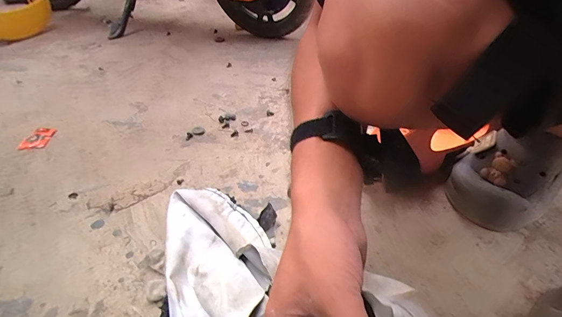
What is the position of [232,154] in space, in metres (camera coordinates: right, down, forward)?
(-0.089, -0.007, 0.592)

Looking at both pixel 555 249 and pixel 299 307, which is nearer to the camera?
pixel 299 307

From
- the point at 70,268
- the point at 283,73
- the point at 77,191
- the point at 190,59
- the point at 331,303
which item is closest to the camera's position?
the point at 331,303

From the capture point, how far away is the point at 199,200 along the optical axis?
43.4 cm

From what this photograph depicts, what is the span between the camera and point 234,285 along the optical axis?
1.114 feet

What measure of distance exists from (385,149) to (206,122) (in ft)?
1.577

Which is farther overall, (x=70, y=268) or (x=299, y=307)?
(x=70, y=268)

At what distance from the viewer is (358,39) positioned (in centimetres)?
19.9

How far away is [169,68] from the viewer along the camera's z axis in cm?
94.6

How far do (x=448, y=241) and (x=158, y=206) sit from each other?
40.5 cm

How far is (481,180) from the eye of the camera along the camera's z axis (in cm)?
44.2

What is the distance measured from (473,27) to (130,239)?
43.8 cm

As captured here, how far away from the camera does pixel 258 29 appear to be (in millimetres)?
1134

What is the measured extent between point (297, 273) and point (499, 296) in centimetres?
29.1

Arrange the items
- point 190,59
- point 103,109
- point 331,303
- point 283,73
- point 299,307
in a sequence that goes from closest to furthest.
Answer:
point 331,303 → point 299,307 → point 103,109 → point 283,73 → point 190,59

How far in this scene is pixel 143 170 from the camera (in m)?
0.550

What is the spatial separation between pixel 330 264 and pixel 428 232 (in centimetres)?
29.8

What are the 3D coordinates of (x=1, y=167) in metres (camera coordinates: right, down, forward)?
(-0.480, 0.015, 0.559)

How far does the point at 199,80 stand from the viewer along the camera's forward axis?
860 mm

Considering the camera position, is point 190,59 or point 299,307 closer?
point 299,307

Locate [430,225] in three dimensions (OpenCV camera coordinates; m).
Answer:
(0.205, 0.091, 0.444)

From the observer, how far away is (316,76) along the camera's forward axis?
0.999ft

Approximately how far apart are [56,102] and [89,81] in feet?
0.426
